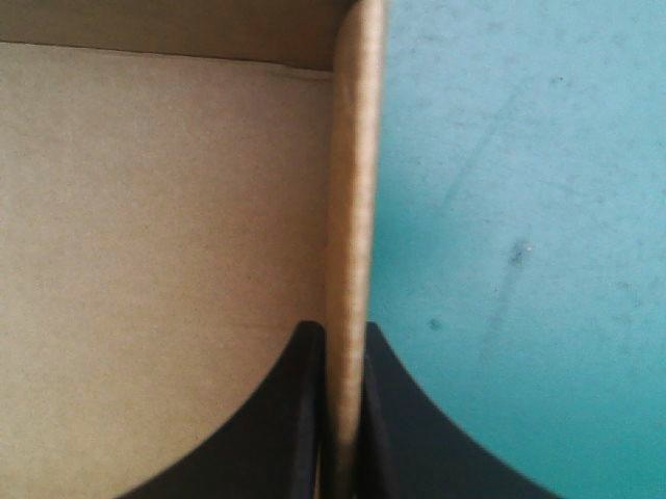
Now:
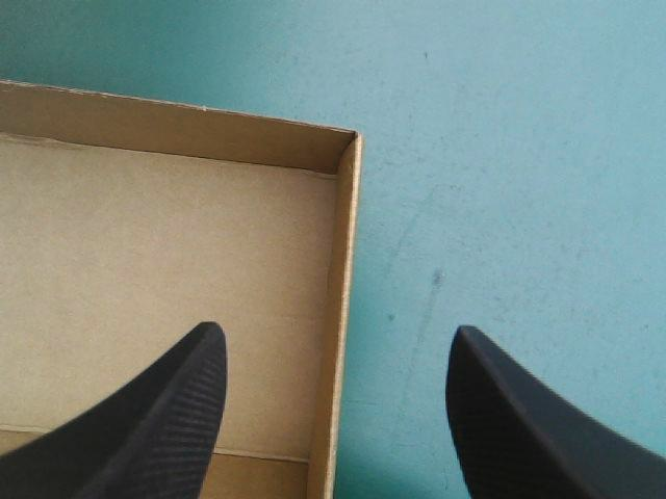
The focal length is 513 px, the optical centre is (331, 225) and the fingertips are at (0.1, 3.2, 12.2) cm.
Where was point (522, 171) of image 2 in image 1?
out of view
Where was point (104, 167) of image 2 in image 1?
out of view
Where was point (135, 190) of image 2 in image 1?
out of view
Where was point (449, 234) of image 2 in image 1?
[543, 174]
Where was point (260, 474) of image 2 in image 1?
out of view
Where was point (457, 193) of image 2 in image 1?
[563, 93]
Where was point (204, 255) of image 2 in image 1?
[98, 230]
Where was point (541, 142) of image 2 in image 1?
out of view
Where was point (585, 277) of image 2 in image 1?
out of view
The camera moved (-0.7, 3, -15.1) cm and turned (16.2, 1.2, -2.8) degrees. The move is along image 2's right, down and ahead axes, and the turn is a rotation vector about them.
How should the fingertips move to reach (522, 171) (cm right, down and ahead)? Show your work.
In image 1: out of view, so can't triangulate
Depth by eye ≈ 32.6 cm
Right of the camera = (x − centre x) × depth / focal length = (522 − 331) × 32.6 / 513 = 12.1 cm
Down from the camera = (y − centre y) × depth / focal length = (171 − 225) × 32.6 / 513 = -3.4 cm
From the fingertips = (right, down, depth) − fingertips = (12.1, -3.4, 32.6) − (0.1, 3.2, 12.2) = (12.0, -6.6, 20.4) cm
Is that point where the fingertips would close? no
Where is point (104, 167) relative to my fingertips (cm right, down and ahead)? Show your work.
In image 1: out of view, so can't triangulate
Depth by eye ≈ 31.6 cm
Right of the camera = (x − centre x) × depth / focal length = (104 − 331) × 31.6 / 513 = -14.0 cm
Down from the camera = (y − centre y) × depth / focal length = (167 − 225) × 31.6 / 513 = -3.6 cm
From the fingertips = (right, down, depth) − fingertips = (-14.0, -3.6, 31.6) − (0.1, 3.2, 12.2) = (-14.1, -6.8, 19.4) cm
Is that point where the fingertips would close? no
